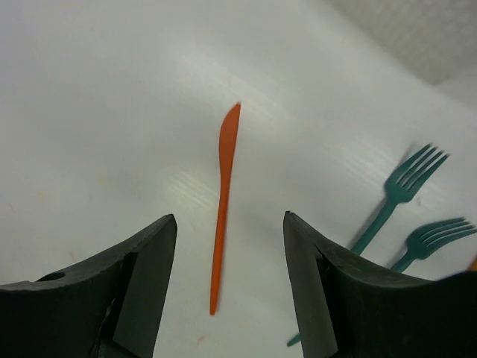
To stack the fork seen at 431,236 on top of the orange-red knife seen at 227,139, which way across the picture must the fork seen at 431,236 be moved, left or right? left
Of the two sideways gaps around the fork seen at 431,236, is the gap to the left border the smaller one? no
